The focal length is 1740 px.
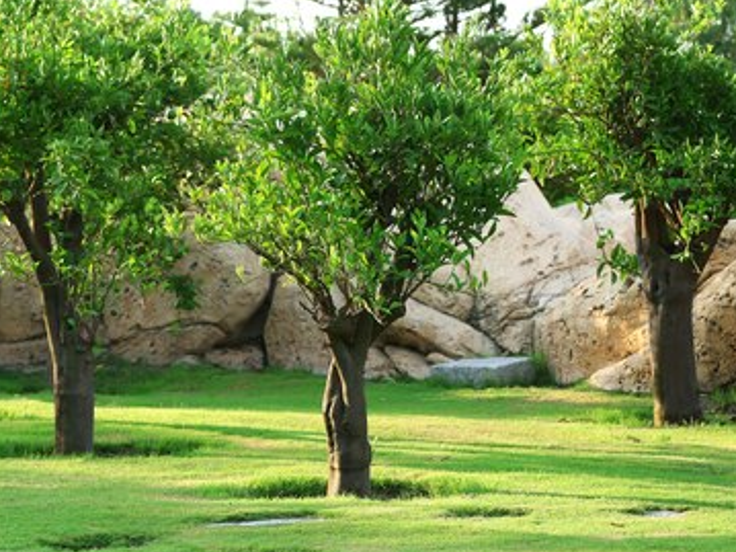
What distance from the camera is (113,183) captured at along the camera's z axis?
13.0m

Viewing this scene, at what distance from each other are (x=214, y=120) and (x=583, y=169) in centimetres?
441

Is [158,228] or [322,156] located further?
[158,228]

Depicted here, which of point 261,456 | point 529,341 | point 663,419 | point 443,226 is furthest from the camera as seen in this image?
point 529,341

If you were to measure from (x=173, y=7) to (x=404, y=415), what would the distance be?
18.1 feet

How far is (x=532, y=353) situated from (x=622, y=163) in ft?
21.0

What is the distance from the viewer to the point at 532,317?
74.8ft

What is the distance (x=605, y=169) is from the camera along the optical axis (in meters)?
16.1

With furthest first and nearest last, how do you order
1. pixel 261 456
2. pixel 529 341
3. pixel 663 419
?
pixel 529 341 > pixel 663 419 > pixel 261 456

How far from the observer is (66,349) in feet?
46.6

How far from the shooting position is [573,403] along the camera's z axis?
18911 mm

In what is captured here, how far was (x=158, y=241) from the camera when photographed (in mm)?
13875

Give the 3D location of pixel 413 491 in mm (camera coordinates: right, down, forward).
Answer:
(301, 1439, 11680)

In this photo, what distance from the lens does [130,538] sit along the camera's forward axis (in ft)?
31.0

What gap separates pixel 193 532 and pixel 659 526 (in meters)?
2.54

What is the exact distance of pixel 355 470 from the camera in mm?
11317

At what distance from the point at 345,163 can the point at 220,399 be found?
31.0ft

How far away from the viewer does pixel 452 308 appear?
23339mm

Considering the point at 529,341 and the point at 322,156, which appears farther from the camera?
the point at 529,341

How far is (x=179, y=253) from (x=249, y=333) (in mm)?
10067

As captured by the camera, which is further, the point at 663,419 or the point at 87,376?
the point at 663,419

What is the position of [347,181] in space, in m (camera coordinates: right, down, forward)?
(-0.13, -0.60, 11.00)

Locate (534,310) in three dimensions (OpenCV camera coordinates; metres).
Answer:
(2.17, 0.45, 22.79)
